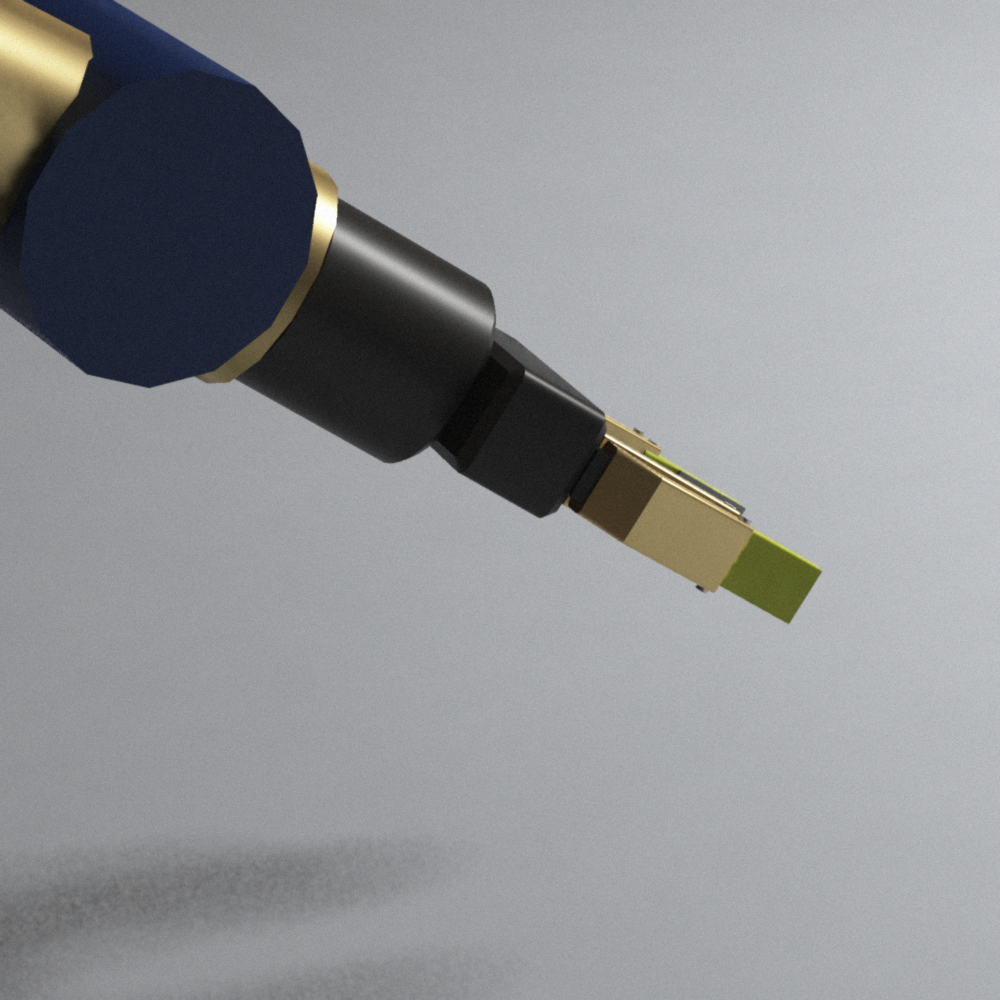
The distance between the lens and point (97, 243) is 1.40 metres.
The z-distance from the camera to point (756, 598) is 1.53 metres.
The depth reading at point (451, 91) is 2.35 metres.
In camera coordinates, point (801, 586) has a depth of 1.53 metres.
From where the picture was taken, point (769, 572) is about 1.53 metres away.
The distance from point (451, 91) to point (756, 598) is 0.86 metres.
